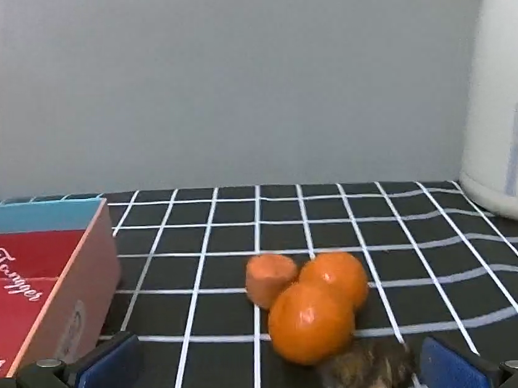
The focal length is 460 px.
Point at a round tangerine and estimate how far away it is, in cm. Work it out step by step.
Location: (312, 322)
Opposite edges: (271, 341), (347, 302)
Apparent size = sqrt((347 - 271)^2 + (341 - 302)^2) = 85 px
Actual size: about 4.1 cm
Depth = focal length * actual size / apparent size = 460 * 4.1 / 85 = 22.2 cm
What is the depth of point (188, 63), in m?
0.425
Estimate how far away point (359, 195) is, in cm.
42.2
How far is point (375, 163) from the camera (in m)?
0.466
